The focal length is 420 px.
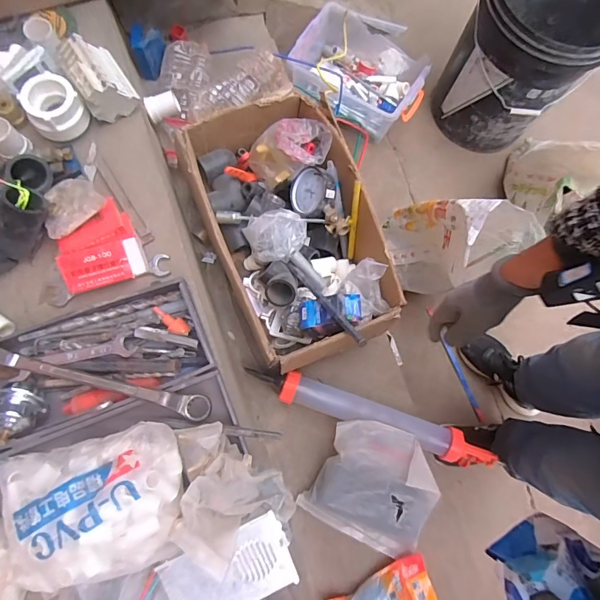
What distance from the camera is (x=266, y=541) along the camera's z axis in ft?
1.90

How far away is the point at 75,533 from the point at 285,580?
0.28m

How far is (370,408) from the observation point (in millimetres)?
847

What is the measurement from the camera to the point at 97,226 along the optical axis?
0.69 meters

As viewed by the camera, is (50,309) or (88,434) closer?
(88,434)

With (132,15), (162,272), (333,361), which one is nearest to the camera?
(162,272)

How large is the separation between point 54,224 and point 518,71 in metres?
1.00

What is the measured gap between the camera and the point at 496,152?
4.061 ft

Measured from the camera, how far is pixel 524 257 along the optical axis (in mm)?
467

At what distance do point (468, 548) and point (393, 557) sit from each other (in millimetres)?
183

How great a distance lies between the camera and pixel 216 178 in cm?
93.3

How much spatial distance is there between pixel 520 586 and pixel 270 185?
2.525ft

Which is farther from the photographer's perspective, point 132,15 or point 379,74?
point 379,74

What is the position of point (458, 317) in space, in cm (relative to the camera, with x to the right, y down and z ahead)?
(20.5, 2.2, 54.6)

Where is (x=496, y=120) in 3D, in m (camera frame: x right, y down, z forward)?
(0.510, -0.466, 1.095)

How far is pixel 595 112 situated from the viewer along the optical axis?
1.55m

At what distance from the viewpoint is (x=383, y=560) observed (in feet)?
2.71

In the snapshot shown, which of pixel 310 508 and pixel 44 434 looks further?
pixel 310 508

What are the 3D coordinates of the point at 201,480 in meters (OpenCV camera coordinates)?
(-0.128, 0.235, 0.551)

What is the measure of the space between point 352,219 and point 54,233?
1.722ft

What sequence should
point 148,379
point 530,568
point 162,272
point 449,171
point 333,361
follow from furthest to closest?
point 449,171 → point 333,361 → point 162,272 → point 148,379 → point 530,568

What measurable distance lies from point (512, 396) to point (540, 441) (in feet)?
0.93

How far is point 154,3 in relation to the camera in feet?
3.37
